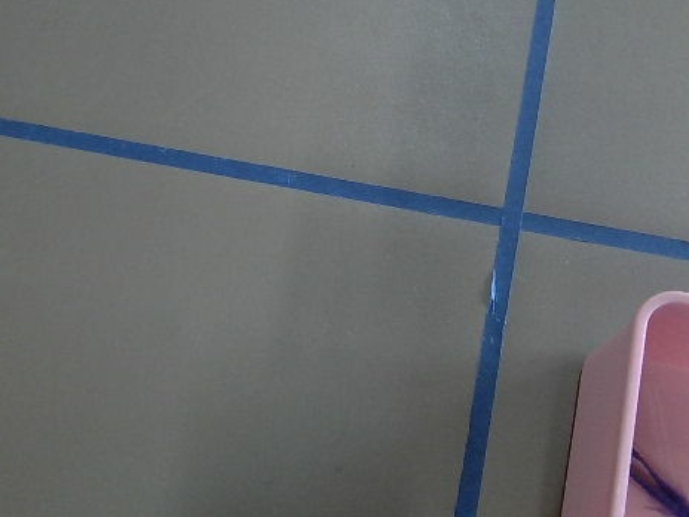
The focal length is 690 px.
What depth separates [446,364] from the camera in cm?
34.1

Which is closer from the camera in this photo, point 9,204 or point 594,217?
point 594,217

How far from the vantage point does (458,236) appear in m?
0.354

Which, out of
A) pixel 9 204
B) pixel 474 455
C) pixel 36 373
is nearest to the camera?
pixel 474 455

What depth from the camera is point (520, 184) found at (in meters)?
0.358

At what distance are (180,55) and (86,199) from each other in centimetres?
9.6

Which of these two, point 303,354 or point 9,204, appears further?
point 9,204

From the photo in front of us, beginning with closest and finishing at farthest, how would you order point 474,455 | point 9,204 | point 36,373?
point 474,455, point 36,373, point 9,204

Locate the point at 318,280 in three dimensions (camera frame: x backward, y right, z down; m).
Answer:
(-0.355, -0.013, 0.011)

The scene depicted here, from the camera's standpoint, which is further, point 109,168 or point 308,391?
point 109,168

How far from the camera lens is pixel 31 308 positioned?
36.1cm

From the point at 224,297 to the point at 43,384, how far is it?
98 mm

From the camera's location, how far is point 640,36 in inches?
14.63

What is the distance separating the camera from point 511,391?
336 mm

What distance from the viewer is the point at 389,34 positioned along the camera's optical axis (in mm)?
382

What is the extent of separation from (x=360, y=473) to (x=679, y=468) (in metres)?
0.150

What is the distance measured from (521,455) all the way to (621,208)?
13.5 cm

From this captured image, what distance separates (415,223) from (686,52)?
0.180 meters

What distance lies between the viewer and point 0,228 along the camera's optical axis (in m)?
0.373

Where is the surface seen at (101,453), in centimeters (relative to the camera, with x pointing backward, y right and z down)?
(-34.2, -11.7, 9.4)

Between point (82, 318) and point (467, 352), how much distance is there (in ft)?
0.644

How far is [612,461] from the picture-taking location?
239 millimetres

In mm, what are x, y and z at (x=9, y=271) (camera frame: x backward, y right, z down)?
(-367, -175, 6)
